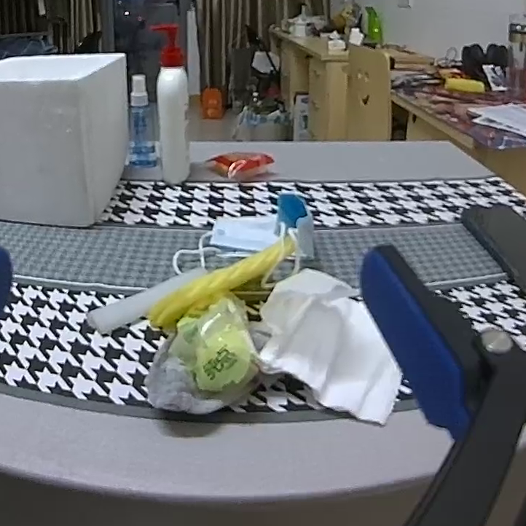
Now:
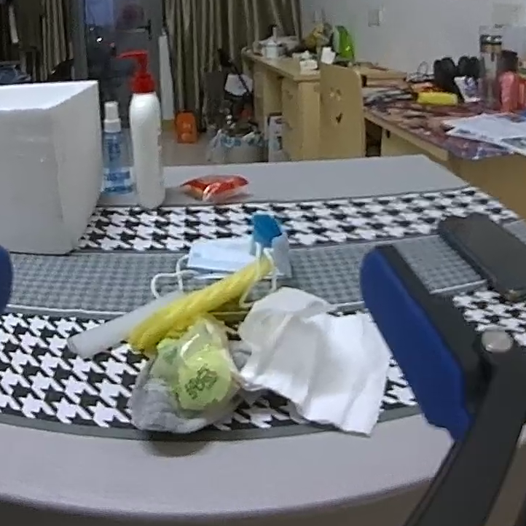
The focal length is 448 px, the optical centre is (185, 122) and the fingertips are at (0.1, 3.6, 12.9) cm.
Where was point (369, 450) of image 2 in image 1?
[383, 440]
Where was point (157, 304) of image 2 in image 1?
[179, 281]
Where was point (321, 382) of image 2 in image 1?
[340, 368]
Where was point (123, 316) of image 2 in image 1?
[144, 292]
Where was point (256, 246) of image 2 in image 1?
[280, 226]
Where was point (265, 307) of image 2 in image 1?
[287, 288]
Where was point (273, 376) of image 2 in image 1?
[292, 359]
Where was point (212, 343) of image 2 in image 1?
[233, 323]
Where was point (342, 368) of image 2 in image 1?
[362, 354]
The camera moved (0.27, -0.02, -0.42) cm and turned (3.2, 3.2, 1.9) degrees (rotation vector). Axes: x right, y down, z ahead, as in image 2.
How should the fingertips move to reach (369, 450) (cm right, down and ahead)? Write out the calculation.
Same point in image 1: (383, 440)
Lens distortion: too large to triangulate
Depth by eye ≈ 18.8 cm
Right of the camera ≈ 10.5 cm
Down from the camera ≈ 18.7 cm
Offset = (right, down, depth) - fingertips = (10.5, 18.7, 18.8) - (0.1, 3.6, 12.9) = (10.4, 15.1, 5.9) cm
Is that point where the fingertips would close? no
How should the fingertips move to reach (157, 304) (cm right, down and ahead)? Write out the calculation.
Same point in image 1: (179, 281)
Lens distortion: too large to triangulate
Depth by eye ≈ 34.5 cm
Right of the camera ≈ -2.3 cm
Down from the camera ≈ 14.9 cm
Offset = (right, down, depth) - fingertips = (-2.3, 14.9, 34.5) - (0.1, 3.6, 12.9) = (-2.4, 11.3, 21.6) cm
Is that point where the fingertips would close? no
